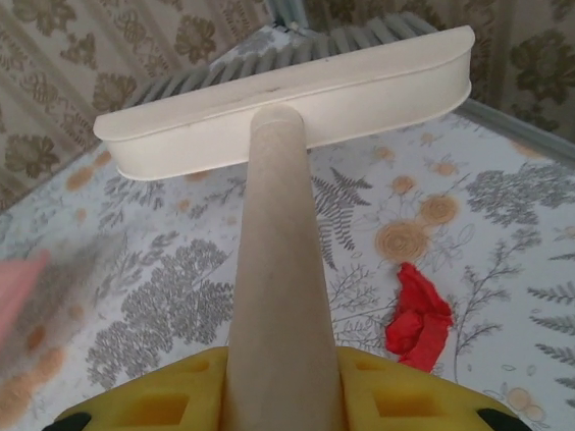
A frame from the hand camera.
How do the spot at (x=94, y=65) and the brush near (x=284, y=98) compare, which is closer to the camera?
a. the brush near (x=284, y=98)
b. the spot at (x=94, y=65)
a.
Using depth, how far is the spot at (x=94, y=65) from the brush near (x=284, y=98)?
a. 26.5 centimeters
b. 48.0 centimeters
b.
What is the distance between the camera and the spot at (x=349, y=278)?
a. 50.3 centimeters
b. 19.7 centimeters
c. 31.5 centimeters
c.
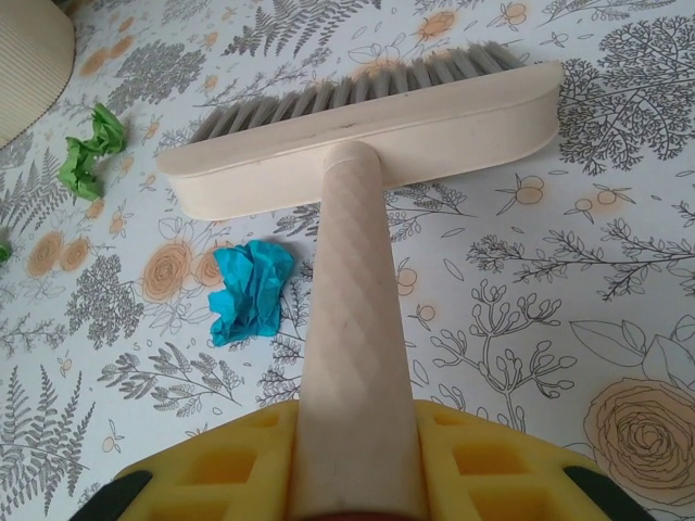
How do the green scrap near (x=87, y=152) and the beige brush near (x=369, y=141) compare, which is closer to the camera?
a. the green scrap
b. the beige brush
b.
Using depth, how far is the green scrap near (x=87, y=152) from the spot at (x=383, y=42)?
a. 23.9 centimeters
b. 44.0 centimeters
a.
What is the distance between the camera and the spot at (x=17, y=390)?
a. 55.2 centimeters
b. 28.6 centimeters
b.
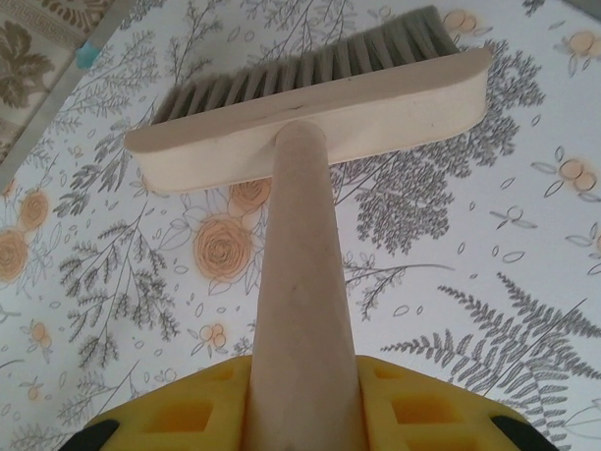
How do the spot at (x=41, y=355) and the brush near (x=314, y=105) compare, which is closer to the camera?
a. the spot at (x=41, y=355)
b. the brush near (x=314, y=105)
b.
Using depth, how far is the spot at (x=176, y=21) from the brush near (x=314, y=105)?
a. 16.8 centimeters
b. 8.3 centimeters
a.
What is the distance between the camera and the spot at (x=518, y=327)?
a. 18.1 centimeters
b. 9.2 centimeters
a.
